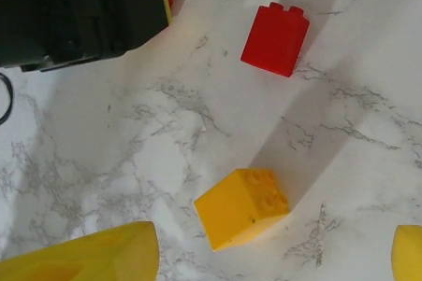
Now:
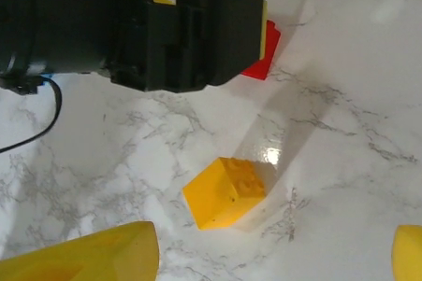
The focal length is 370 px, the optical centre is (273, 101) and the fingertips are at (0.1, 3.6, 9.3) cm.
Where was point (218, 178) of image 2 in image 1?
[236, 193]
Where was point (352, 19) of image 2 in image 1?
[398, 8]
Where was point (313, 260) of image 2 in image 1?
out of view
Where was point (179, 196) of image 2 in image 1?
[190, 203]
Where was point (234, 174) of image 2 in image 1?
[254, 190]
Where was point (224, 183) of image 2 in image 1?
[243, 200]
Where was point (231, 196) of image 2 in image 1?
[251, 216]
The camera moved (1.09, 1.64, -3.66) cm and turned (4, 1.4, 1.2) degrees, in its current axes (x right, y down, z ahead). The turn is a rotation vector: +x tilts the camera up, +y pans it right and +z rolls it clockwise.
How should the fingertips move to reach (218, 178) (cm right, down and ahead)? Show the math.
In image 1: (236, 193)
Lens distortion: small
Without the rotation = (236, 193) rotated by (-4, -1.4, -1.2) degrees = (228, 222)
Parallax in y = 222 - 178 = 44 px
Pixels from centre = 222 - 101 = 121 px
Depth = (focal length * move down - pixels from centre * move ahead) / parallax = (370 * 1.64 - 121 * (-3.66)) / 44 = (606.8 - (-442.86)) / 44 = 1049.66 / 44 = 23.9 cm
Right of the camera = (x - centre x) * depth / focal length = (218 - 273) * 23.9 / 370 = -3.6 cm
Down from the camera = (y - centre y) * depth / focal length = (178 - 101) * 23.9 / 370 = 5.0 cm
Offset = (right, down, depth) - fingertips = (-3.6, 5.0, 23.9) - (0.1, 3.6, 9.3) = (-3.7, 1.4, 14.6) cm
Would the fingertips close on that exact spot? no
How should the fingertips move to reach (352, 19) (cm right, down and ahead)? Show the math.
In image 1: (398, 8)
Lens distortion: small
Without the rotation = (398, 8) rotated by (-4, -1.4, -1.2) degrees = (385, 33)
Parallax in x = 385 - 352 = 33 px
Pixels from centre = 385 - 273 = 112 px
Depth = (focal length * move right - pixels from centre * move ahead) / parallax = (370 * 1.09 - 112 * (-3.66)) / 33 = (403.3 - (-409.92)) / 33 = 813.22 / 33 = 24.6 cm
Right of the camera = (x - centre x) * depth / focal length = (352 - 273) * 24.6 / 370 = 5.3 cm
Down from the camera = (y - centre y) * depth / focal length = (19 - 101) * 24.6 / 370 = -5.5 cm
Offset = (right, down, depth) - fingertips = (5.3, -5.5, 24.6) - (0.1, 3.6, 9.3) = (5.2, -9.1, 15.3) cm
Would the fingertips close on that exact spot? no
